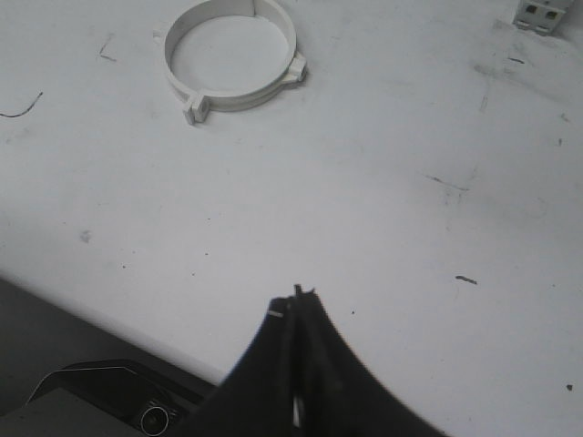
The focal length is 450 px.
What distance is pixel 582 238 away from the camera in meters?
0.343

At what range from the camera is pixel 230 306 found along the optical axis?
32.7 centimetres

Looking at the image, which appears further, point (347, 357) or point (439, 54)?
point (439, 54)

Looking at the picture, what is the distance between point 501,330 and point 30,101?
0.428 meters

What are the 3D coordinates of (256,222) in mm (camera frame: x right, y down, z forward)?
(-25, 12, 354)

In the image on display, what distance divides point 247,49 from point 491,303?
0.989 feet

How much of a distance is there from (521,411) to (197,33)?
0.407 m

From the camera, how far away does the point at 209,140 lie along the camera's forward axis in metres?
0.385

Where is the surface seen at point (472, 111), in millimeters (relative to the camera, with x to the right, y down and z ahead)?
(158, -83, 390)

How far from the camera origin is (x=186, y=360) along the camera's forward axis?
31.3 centimetres

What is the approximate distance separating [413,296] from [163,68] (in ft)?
0.915

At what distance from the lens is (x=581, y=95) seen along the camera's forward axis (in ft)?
1.292

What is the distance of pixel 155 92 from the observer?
0.405 m

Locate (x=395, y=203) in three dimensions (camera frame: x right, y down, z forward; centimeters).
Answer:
(8.5, -0.4, 35.8)

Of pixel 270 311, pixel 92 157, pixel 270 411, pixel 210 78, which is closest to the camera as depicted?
pixel 270 411

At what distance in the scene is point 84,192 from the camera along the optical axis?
366 millimetres

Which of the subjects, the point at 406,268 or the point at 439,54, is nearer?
the point at 406,268

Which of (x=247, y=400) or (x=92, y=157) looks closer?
(x=247, y=400)

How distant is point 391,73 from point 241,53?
13.9 cm

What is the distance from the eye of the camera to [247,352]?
0.086 meters

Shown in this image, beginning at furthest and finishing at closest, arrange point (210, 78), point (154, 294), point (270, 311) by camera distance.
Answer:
point (210, 78)
point (154, 294)
point (270, 311)

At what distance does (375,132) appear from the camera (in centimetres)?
38.4

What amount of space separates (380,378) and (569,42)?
351mm
